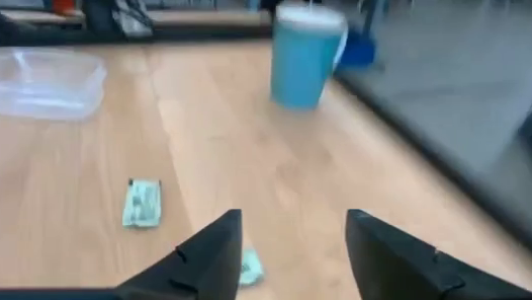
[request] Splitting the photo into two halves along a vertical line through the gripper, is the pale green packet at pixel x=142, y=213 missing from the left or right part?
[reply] Right.
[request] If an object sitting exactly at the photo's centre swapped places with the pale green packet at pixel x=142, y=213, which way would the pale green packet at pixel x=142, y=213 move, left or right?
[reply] Right.
